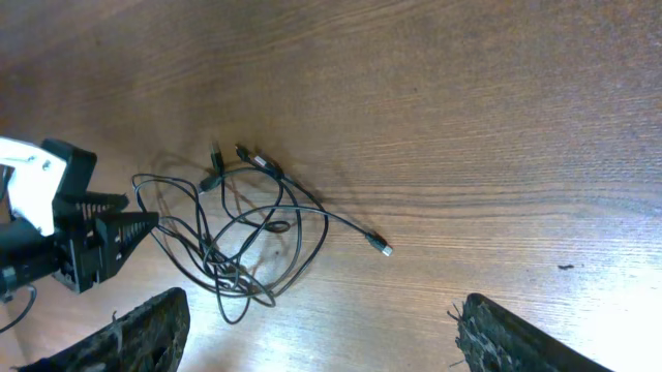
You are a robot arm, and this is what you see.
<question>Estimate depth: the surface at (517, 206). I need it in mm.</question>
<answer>That's 268 millimeters.</answer>
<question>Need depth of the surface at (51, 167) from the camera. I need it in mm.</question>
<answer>It's roughly 275 millimeters from the lens.</answer>
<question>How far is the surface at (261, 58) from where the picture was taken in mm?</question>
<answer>Maybe 342 millimeters.</answer>
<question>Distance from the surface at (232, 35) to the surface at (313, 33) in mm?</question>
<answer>It comes to 98 millimeters.</answer>
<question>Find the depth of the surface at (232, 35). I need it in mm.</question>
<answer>Estimated at 352 millimeters.</answer>
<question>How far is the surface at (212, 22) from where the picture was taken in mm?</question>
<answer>The depth is 359 millimeters.</answer>
